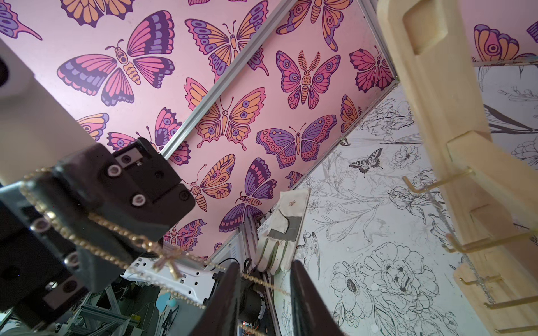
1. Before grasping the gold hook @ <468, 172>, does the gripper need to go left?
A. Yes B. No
B
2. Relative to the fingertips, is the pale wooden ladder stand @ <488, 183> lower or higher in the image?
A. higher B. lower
A
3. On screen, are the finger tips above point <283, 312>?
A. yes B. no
A
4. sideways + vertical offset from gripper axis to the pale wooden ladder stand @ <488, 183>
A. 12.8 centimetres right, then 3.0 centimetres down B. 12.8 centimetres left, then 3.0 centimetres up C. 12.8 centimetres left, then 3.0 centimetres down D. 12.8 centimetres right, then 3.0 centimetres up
D
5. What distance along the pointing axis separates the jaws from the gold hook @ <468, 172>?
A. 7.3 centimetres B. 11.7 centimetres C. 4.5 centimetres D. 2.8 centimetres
C
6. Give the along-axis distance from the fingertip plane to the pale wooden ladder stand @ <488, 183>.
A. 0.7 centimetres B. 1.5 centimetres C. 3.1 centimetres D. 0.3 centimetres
C
